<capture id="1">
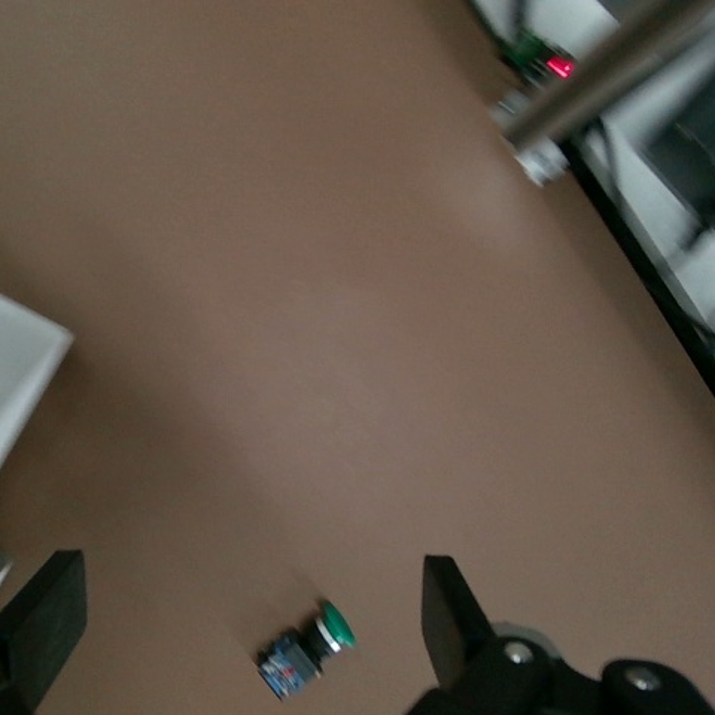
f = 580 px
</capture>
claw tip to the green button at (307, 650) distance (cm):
35.8
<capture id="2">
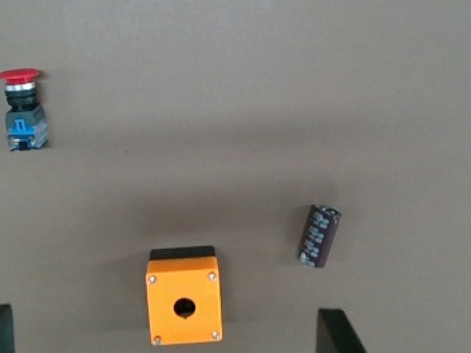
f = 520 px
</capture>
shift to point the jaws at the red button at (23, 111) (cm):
16.1 left / 4.1 up
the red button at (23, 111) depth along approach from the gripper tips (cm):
34.5
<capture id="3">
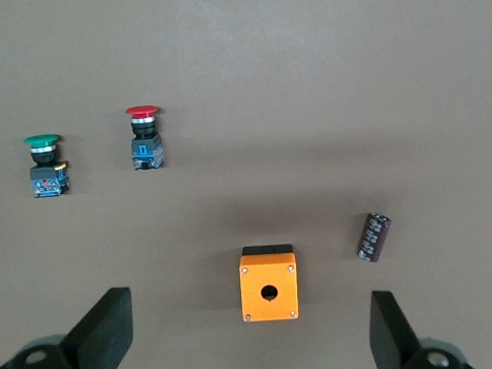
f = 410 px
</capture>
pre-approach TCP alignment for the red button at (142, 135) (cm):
16.0 left / 4.0 up
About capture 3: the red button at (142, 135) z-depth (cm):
51.1
